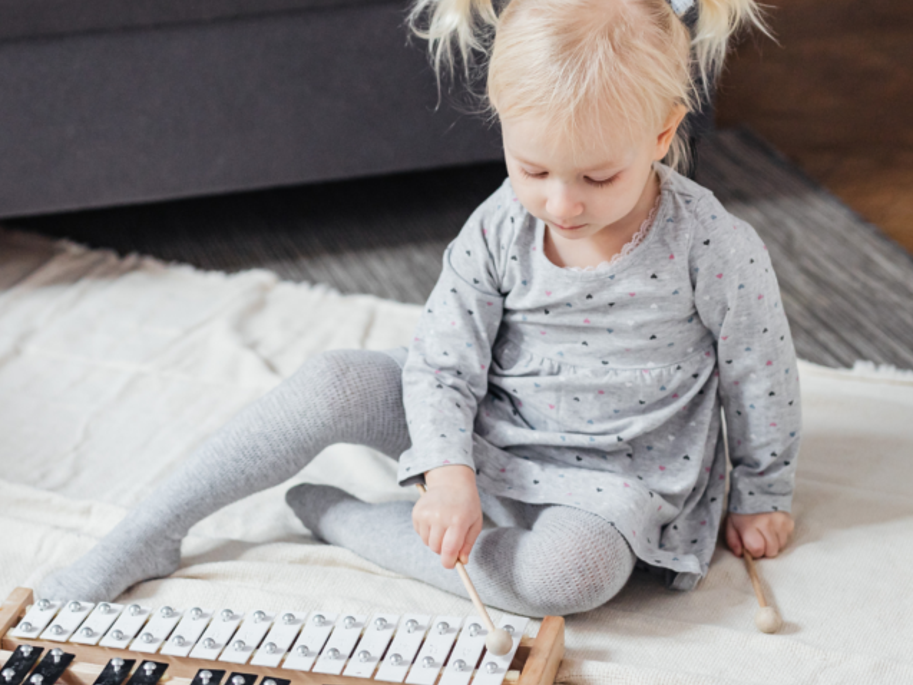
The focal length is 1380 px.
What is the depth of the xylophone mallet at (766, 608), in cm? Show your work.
Opposite edges: (743, 548), (778, 631)
True size: about 6.4 cm
Size in pixels = sqrt((778 - 743)^2 + (631 - 548)^2) = 90 px
Distance from the camera = focal length * true size / size in pixels = 1380 * 6.4 / 90 = 98.1 cm
